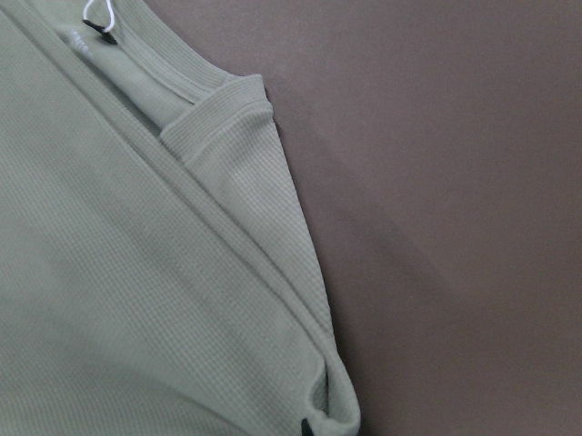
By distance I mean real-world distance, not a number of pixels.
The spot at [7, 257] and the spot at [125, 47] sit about 5.1 inches from each other.
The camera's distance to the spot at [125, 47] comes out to 9.2 inches.
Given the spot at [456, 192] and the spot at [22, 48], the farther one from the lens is the spot at [22, 48].
